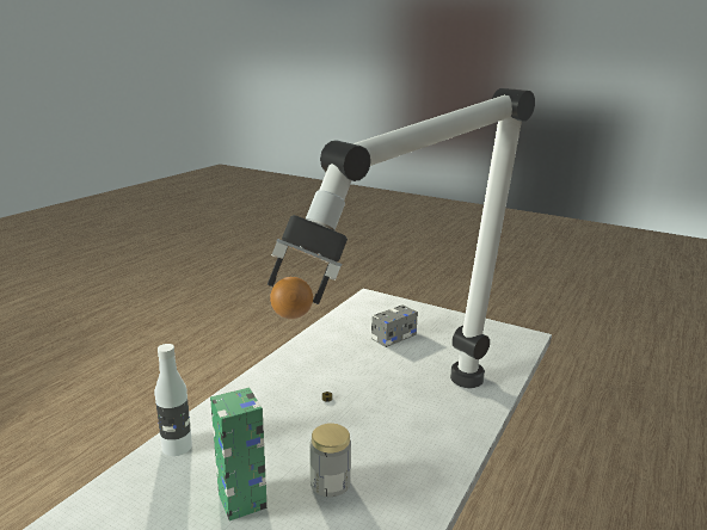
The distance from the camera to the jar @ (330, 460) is 1024 millimetres.
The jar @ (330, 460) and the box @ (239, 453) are 164 millimetres apart.
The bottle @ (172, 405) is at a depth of 1115 millimetres.
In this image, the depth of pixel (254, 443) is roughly 973 millimetres.
